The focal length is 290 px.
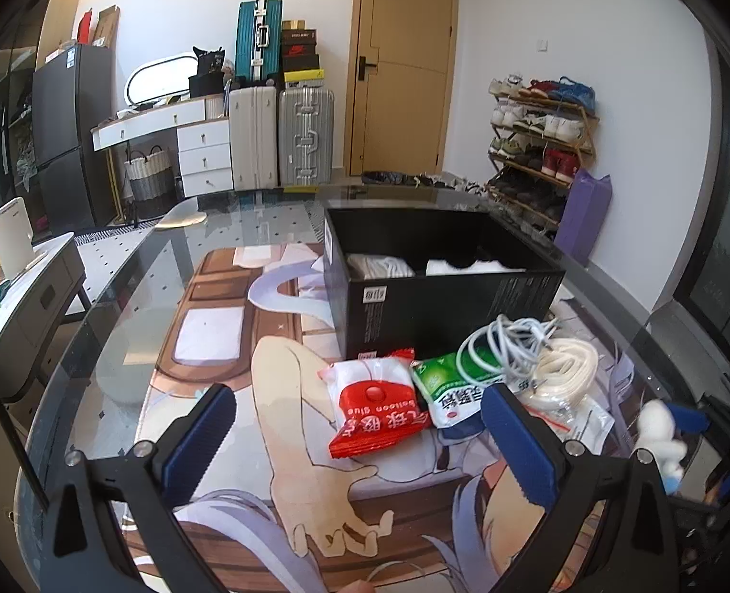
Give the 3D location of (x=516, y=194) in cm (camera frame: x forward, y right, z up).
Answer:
(145.7, 86.8, 58.5)

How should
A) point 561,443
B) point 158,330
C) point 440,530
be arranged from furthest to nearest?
point 158,330 > point 440,530 > point 561,443

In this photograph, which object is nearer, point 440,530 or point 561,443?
point 561,443

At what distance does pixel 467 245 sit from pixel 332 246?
16.1 cm

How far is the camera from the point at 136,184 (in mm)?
1352

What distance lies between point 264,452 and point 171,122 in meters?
1.91

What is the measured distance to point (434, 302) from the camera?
17.3 centimetres

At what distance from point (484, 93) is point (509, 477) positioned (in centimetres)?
239.9

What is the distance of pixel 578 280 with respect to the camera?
34.3cm

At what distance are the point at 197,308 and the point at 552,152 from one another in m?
1.62

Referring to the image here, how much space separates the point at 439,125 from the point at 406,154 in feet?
1.36

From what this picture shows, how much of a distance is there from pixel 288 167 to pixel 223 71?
803 millimetres

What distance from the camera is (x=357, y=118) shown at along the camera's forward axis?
1993 mm

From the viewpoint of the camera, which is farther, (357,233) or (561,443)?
(357,233)

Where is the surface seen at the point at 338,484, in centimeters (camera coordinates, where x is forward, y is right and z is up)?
(12.9, -1.3, -9.7)

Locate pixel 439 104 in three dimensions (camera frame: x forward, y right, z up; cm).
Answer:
(206.5, 64.3, 164.0)

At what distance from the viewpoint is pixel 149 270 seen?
11.06 inches

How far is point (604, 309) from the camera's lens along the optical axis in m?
0.29

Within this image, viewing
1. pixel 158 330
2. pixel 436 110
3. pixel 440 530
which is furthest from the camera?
pixel 436 110

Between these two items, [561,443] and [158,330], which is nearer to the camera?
[561,443]

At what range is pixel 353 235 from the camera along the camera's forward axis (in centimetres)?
25.8

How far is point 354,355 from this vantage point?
0.19 metres

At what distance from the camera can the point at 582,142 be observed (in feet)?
3.23
